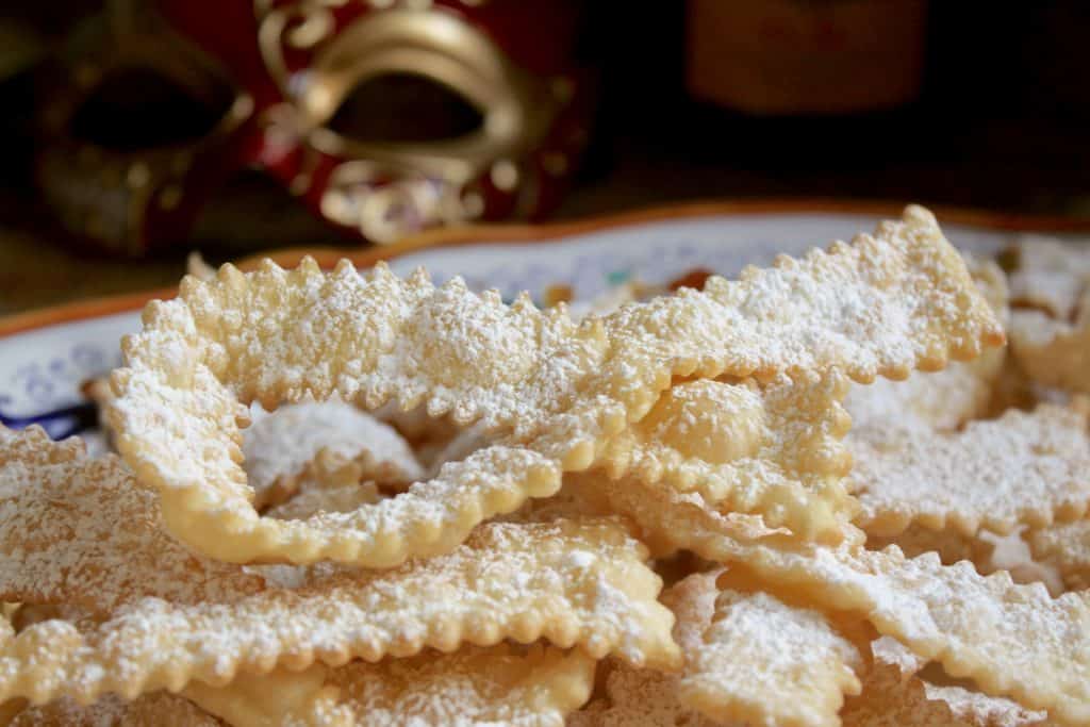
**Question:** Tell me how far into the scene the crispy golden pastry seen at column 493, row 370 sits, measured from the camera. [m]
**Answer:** 0.272 metres

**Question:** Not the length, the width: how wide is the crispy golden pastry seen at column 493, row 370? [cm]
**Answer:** 2.9 centimetres

